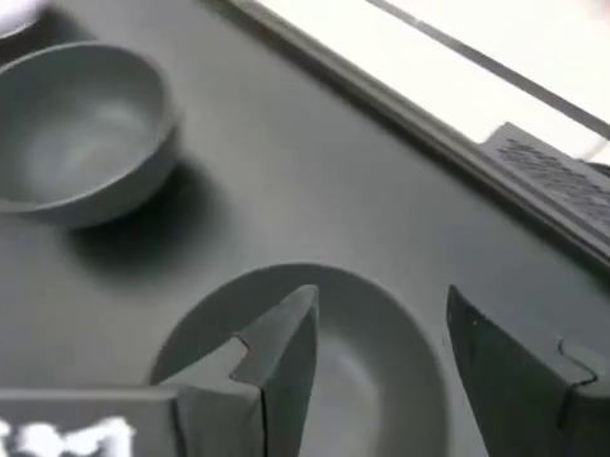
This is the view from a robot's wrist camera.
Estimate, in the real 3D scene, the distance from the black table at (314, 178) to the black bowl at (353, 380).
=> 16.2 centimetres.
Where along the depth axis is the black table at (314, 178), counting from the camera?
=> 34.3 centimetres.
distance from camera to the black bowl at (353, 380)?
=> 26.3 centimetres.
